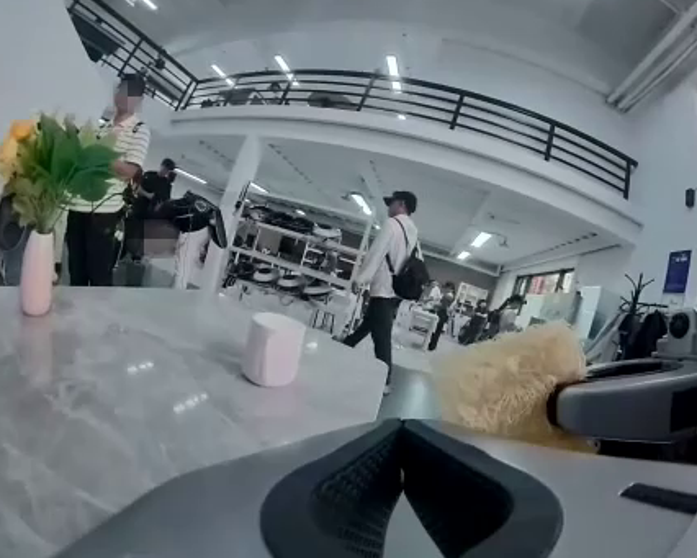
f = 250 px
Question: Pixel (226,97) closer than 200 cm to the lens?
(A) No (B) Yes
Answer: (A) No

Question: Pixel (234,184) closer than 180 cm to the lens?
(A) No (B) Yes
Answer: (A) No

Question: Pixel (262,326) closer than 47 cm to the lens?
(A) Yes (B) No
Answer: (A) Yes

